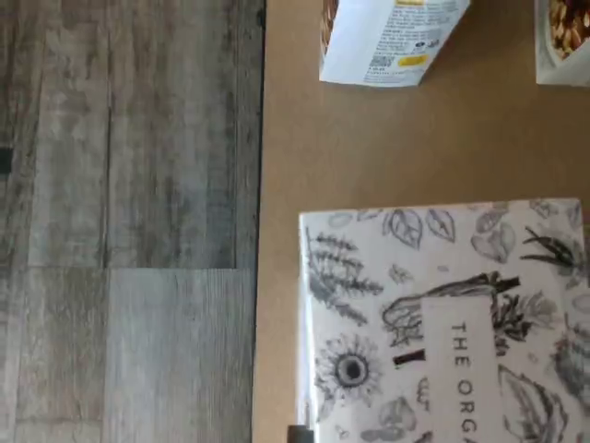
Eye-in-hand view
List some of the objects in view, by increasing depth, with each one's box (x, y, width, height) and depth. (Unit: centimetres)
- white food carton: [320, 0, 150, 87]; 26.8 cm
- white food carton: [536, 0, 54, 87]; 29.6 cm

